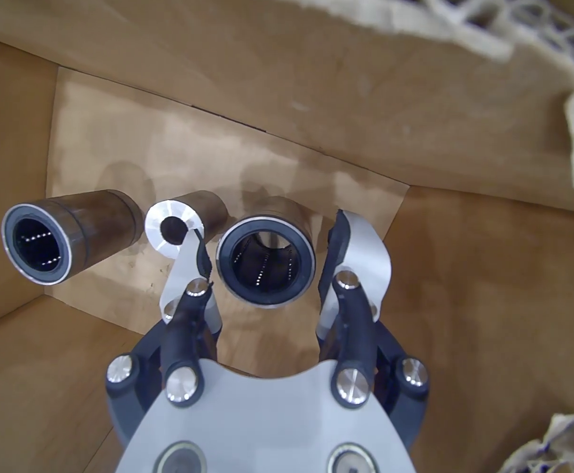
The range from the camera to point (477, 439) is 7.0 centimeters.
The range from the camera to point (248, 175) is 16.5 centimeters.
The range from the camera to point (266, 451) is 4.8 centimeters.
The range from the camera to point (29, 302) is 18.7 centimeters.
